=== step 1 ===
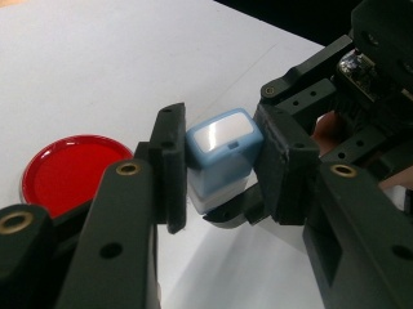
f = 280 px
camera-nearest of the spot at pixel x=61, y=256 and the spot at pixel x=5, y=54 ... the spot at pixel x=61, y=256
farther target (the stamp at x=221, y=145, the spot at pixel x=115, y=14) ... the spot at pixel x=115, y=14
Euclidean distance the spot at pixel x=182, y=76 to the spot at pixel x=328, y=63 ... 19.7 cm
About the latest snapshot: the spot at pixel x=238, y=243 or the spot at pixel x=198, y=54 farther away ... the spot at pixel x=198, y=54
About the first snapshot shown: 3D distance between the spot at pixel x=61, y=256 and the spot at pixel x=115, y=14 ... 39.7 cm
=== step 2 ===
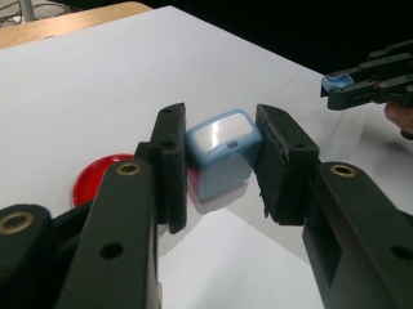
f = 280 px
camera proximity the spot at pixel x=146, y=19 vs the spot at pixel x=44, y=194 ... the spot at pixel x=44, y=194
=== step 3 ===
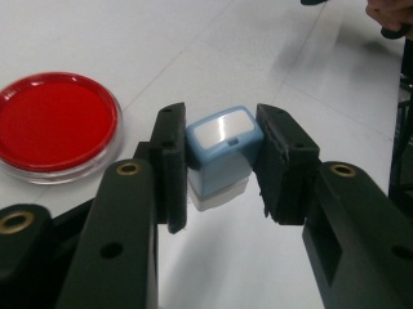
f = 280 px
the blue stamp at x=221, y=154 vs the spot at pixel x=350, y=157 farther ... the spot at pixel x=350, y=157
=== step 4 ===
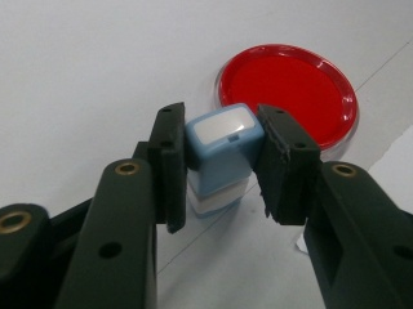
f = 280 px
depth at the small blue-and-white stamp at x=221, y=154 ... 9.4 cm
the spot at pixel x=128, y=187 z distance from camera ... 6.8 cm
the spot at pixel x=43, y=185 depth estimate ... 13.1 cm
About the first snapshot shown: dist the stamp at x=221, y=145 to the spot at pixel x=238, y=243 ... 12.1 cm
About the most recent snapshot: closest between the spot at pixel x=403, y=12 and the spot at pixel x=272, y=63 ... the spot at pixel x=272, y=63
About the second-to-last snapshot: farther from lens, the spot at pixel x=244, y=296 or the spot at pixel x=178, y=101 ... the spot at pixel x=178, y=101
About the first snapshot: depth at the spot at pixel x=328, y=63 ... 14.8 cm
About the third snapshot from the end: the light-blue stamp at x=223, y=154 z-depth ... 9.2 cm
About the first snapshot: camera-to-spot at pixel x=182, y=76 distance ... 31.7 cm
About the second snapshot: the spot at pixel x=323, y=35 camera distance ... 68.5 cm
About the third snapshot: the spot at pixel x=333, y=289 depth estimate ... 6.5 cm
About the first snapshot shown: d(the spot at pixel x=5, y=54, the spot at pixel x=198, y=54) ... 21.1 cm
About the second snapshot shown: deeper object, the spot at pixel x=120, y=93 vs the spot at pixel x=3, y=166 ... the spot at pixel x=120, y=93
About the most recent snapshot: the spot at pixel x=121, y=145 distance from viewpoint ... 14.6 cm
